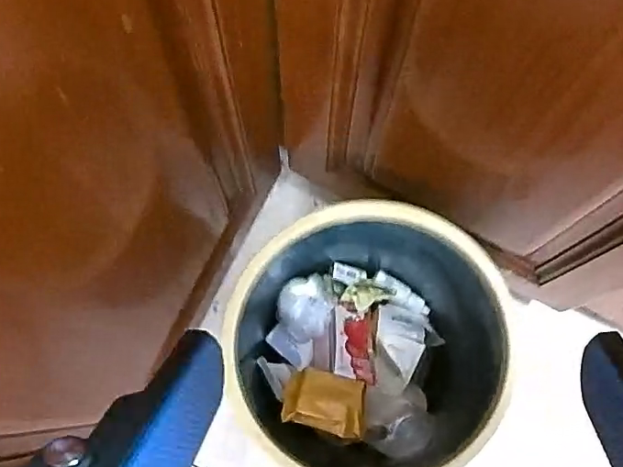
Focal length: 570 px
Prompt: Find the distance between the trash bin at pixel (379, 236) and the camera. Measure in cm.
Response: I'd estimate 51.7 centimeters.

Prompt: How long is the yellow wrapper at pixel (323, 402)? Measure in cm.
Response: 7.6 centimeters.

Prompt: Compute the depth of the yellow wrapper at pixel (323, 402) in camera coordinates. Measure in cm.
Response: I'd estimate 49.4 centimeters.

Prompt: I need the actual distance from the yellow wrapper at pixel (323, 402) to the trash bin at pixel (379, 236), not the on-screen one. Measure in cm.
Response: Roughly 16.3 centimeters.

